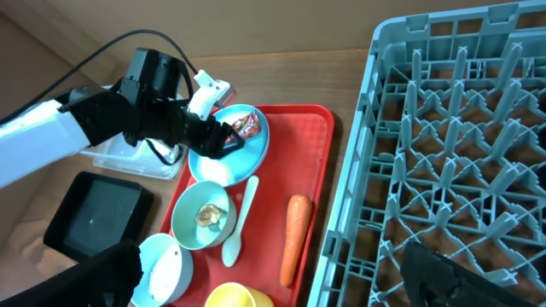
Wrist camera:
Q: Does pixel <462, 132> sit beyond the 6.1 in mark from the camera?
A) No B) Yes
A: B
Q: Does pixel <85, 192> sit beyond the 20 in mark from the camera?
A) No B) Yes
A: B
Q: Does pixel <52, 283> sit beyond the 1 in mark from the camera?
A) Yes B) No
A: A
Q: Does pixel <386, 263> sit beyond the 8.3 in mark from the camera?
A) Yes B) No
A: A
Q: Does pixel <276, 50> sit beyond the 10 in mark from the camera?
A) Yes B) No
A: A
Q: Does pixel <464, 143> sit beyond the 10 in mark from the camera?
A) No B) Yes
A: B
